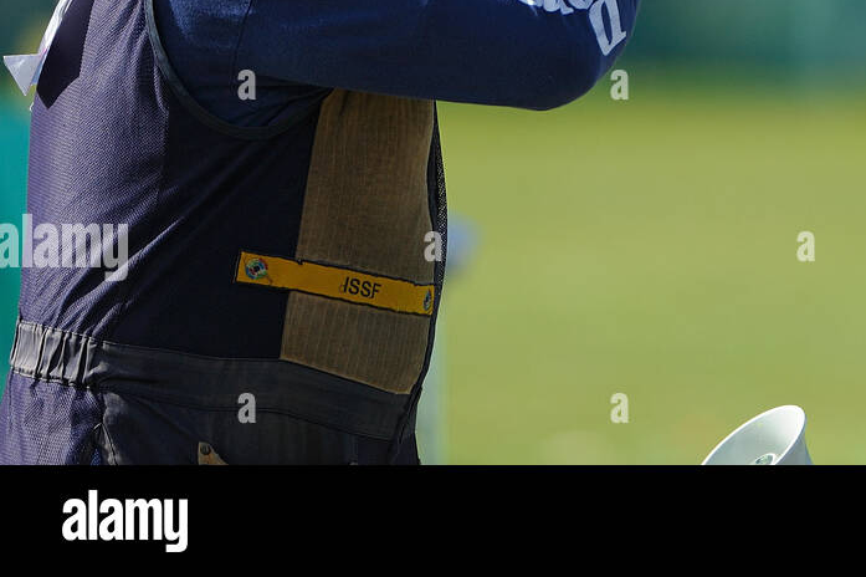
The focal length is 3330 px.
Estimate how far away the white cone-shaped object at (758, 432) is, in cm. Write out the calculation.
Endpoints: (701, 463), (812, 463)
True span ≈ 18.3 cm
Span in pixels = 812 - 701 = 111 px
Distance from the camera = focal length * true span / span in pixels = 3330 * 18.3 / 111 = 549.0 cm
